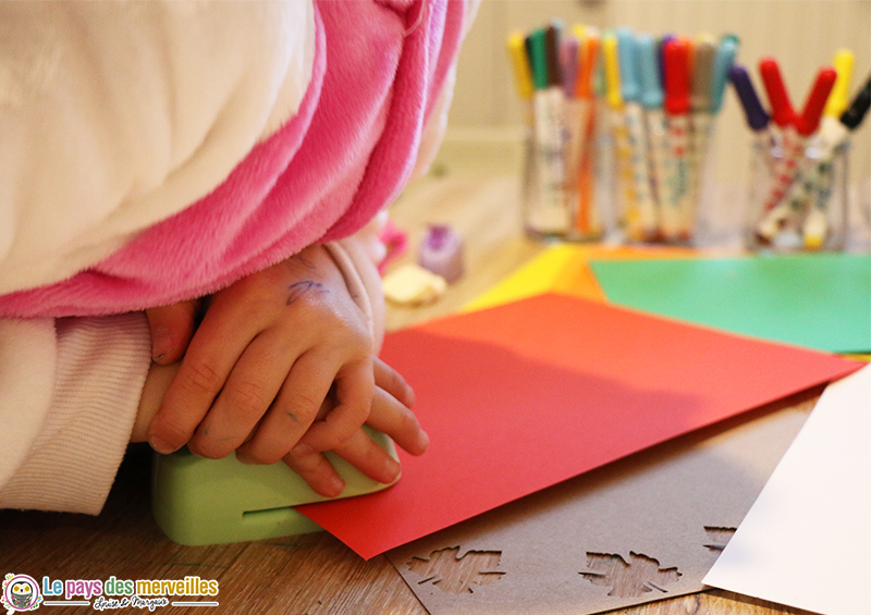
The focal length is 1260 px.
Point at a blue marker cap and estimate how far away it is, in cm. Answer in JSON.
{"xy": [722, 70], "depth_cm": 79.4}
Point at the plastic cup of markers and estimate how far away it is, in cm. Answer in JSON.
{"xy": [798, 201], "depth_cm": 80.0}
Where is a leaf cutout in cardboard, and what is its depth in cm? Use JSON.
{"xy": [457, 568], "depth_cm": 49.3}
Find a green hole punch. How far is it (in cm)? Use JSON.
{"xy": [241, 497], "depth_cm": 50.8}
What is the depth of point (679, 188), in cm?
81.9
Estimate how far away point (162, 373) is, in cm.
50.6
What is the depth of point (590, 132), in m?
0.831
